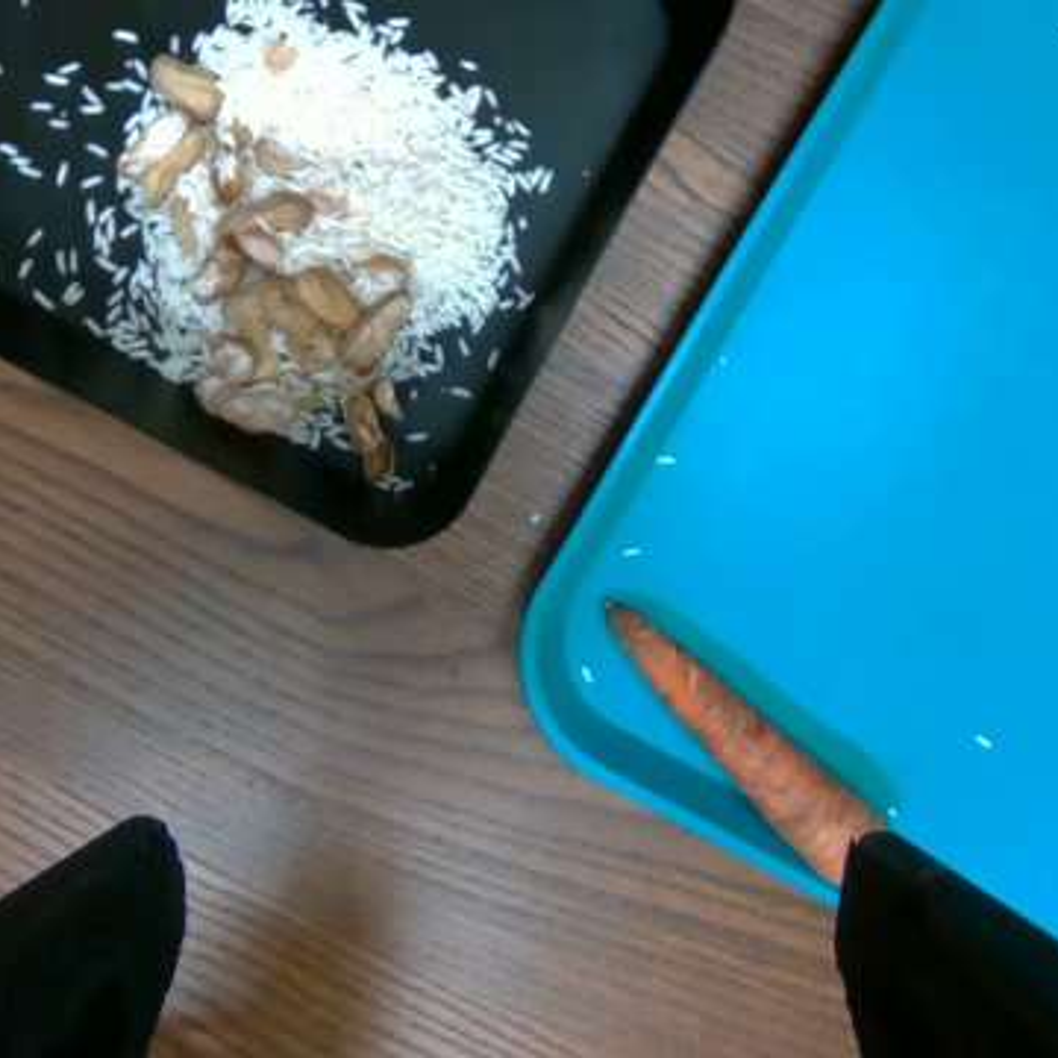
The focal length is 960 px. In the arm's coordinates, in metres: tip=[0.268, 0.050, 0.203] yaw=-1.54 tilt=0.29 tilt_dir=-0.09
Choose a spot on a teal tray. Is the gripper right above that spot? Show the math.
Teal tray: at (1024, 498)
Going straight down, the gripper lands at: (488, 523)
Offset right in the image ≈ 0.169 m
Offset up in the image ≈ 0.010 m
Image right, in the arm's axes = (cos(yaw), sin(yaw)) = (cos(-1.54), sin(-1.54)) = (0.031, -1.000)
Image up, in the arm's axes = (-sin(yaw), cos(yaw)) = (1.000, 0.031)
Move = offset right * image right + offset up * image up = 0.169 * (0.031, -1.000) + 0.010 * (1.000, 0.031) = (0.015, -0.169) m
Goal = tip + move = (0.268, 0.050) + (0.015, -0.169) = (0.283, -0.119) m
Length of the move = sqrt(0.015^2 + (-0.169)^2) = 0.170 m
Lined up (within 0.02 m)? 0.170 >= 0.02, so no
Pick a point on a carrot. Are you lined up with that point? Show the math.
Carrot: at (794, 792)
Going straight down, the gripper lands at: (488, 523)
Offset right in the image ≈ 0.095 m
Offset up in the image ≈ -0.079 m
Image right, in the arm's axes = (cos(yaw), sin(yaw)) = (cos(-1.54), sin(-1.54)) = (0.031, -1.000)
Image up, in the arm's axes = (-sin(yaw), cos(yaw)) = (1.000, 0.031)
Move = offset right * image right + offset up * image up = 0.095 * (0.031, -1.000) + (-0.079) * (1.000, 0.031) = (-0.076, -0.097) m
Goal = tip + move = (0.268, 0.050) + (-0.076, -0.097) = (0.192, -0.047) m
Length of the move = sqrt((-0.076)^2 + (-0.097)^2) = 0.123 m
Lined up (within 0.02 m)? 0.123 >= 0.02, so no
